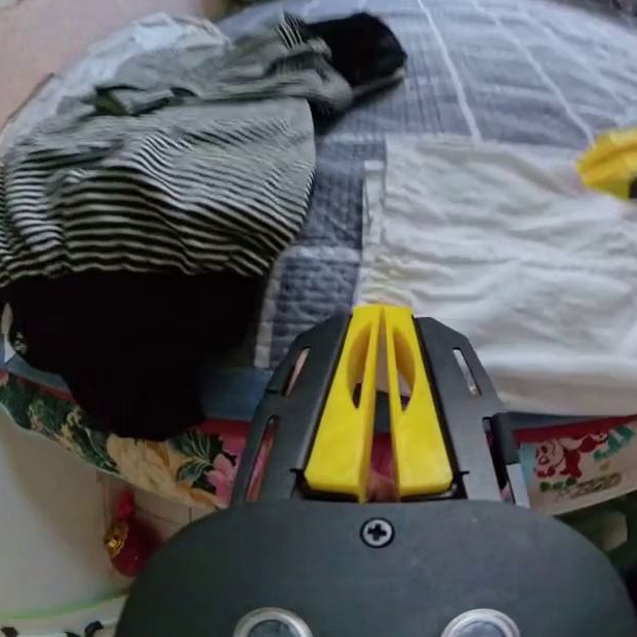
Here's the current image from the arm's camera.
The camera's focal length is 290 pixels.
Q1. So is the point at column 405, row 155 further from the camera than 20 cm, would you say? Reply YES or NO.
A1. YES.

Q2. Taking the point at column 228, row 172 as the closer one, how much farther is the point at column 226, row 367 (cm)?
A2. Approx. 5.3 cm.

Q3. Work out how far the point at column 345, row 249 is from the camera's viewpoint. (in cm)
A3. Approx. 24.6 cm.

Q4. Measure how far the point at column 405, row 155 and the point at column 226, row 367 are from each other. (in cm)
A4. Approx. 26.0 cm.

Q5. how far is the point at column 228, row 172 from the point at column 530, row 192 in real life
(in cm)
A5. Approx. 26.6 cm.

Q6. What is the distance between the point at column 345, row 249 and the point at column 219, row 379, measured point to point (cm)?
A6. Approx. 14.9 cm.

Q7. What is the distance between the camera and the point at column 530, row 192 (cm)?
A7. Approx. 21.4 cm.

